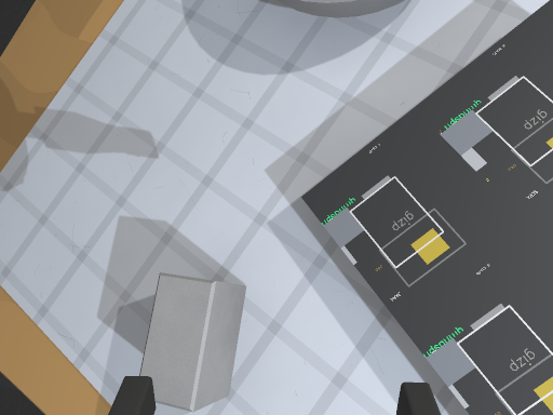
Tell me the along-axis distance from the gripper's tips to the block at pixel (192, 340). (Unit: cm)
8.8 cm
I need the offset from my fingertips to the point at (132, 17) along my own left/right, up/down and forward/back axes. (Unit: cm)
Left: 11.3 cm, up: 8.3 cm, forward: 28.0 cm
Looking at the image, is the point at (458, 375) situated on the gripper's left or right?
Right
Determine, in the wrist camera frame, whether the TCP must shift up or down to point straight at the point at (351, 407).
Down
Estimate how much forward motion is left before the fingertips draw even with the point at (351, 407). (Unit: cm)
8.8 cm
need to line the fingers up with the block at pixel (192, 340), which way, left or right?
Left
